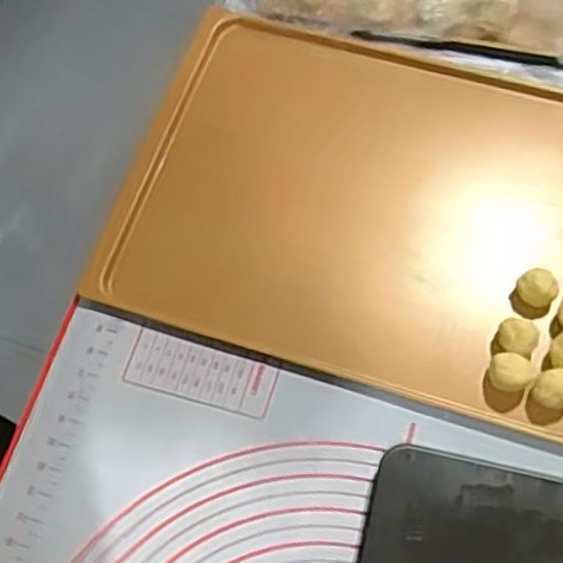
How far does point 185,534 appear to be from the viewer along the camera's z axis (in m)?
0.600

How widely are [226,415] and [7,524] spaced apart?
0.183 meters

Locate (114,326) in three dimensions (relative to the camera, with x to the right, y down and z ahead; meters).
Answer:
(-0.137, 0.037, 0.676)

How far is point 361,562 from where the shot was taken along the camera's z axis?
57.4cm

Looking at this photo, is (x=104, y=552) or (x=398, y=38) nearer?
(x=104, y=552)

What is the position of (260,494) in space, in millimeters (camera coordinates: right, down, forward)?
(-16, 160, 612)

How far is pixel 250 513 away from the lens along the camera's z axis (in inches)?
23.86

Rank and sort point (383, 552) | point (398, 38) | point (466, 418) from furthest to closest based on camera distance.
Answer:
point (398, 38), point (466, 418), point (383, 552)

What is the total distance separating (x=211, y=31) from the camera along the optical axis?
2.605ft

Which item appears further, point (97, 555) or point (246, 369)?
point (246, 369)

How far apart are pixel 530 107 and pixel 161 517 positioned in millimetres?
476

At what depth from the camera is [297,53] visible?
2.609 feet

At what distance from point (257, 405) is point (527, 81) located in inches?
15.55

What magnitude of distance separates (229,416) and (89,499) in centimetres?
12.3

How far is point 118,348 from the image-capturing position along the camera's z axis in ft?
2.194

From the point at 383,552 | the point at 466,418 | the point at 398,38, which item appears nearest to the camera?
the point at 383,552

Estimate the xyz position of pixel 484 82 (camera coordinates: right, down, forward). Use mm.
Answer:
(185, -180, 772)

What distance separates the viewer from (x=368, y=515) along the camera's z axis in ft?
1.965

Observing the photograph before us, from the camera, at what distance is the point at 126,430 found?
0.642 metres

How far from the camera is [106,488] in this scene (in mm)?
619

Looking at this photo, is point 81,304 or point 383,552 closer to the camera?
point 383,552

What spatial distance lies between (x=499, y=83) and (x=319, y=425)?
0.362 meters

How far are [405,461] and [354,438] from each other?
0.158ft
